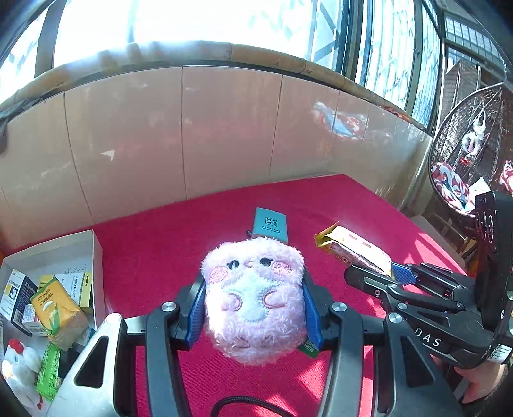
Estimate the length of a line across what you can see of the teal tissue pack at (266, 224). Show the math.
Physical size: about 5.0 cm
Endpoints: (253, 222), (286, 227)
Size in the image = sqrt((286 - 253)^2 + (227 - 222)^2) = 33 px
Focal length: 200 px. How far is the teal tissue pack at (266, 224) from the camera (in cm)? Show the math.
Distance from the camera = focal length * physical size / size in the image = 200 * 5.0 / 33 = 30.3 cm
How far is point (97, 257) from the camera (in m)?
0.208
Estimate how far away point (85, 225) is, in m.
0.274
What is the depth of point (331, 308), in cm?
7.6
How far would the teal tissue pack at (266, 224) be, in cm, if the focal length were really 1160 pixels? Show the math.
Distance from the camera = focal length * physical size / size in the image = 1160 * 5.0 / 33 = 175.8 cm
